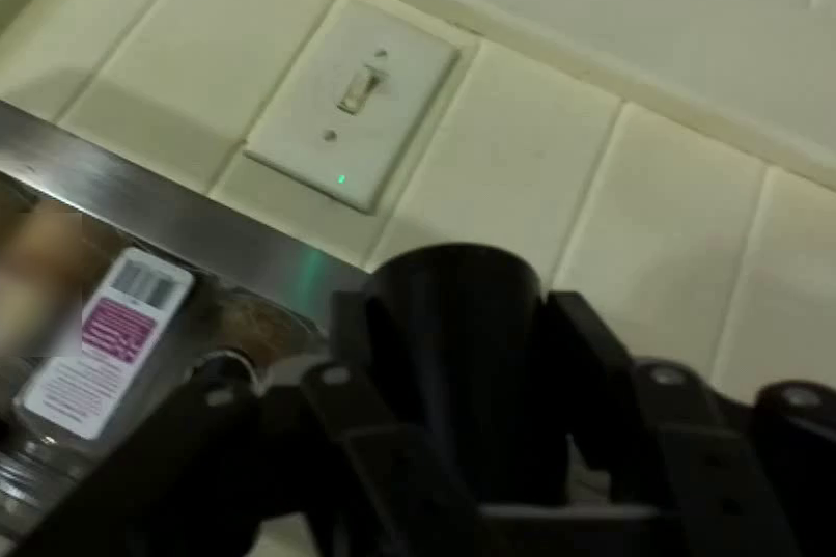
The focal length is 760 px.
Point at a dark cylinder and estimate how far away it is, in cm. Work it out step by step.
Pixel: (448, 306)
Edge pixels: (388, 263), (566, 448)
Size in the image = sqrt((566 - 388)**2 + (448 - 263)**2) = 257 px
Physical size ~ 5.2 cm
Depth = focal length * physical size / size in the image = 760 * 5.2 / 257 = 15.4 cm
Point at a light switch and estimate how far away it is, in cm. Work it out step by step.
Pixel: (333, 130)
Edge pixels: (293, 68), (410, 133)
Size in the image = sqrt((410 - 293)**2 + (133 - 68)**2) = 134 px
Physical size ~ 6.9 cm
Depth = focal length * physical size / size in the image = 760 * 6.9 / 134 = 39.1 cm
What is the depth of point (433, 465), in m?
0.096
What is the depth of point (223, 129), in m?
0.377
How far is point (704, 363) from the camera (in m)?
0.350
